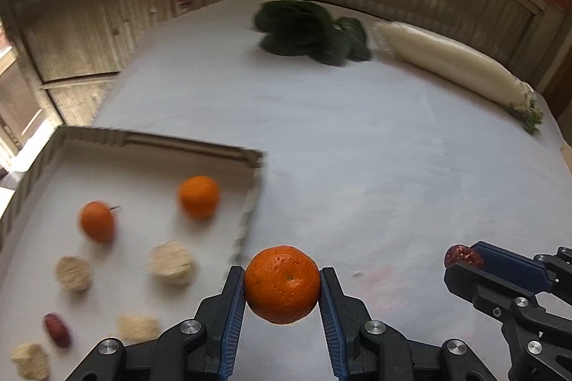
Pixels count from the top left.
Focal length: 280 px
### In a Ken Burns effect going from the orange mandarin seen at 281,285 to the date, does the view drift right or left?
[A] right
[B] left
A

### On a mirror-reversed display of this view, which side of the orange mandarin seen at 281,285 would the long white radish show up on, left or right?
[A] right
[B] left
B

### With a depth crop keeping only points closer than some threshold, which of the long white radish or the orange mandarin seen at 281,285 could be kept while the other is removed?
[A] the orange mandarin
[B] the long white radish
A

### If the image is covered over from the bottom upward, is the long white radish hidden before the orange mandarin seen at 281,285?
[A] yes
[B] no
B

### With fake shallow focus locked on the nearest part of the scene, which of the orange mandarin seen at 281,285 or the long white radish would look crisper?
[A] the orange mandarin
[B] the long white radish
A

### If the camera swivels sideways, in which direction, right or left, is the date lost before it is ever centred?
[A] left
[B] right
A

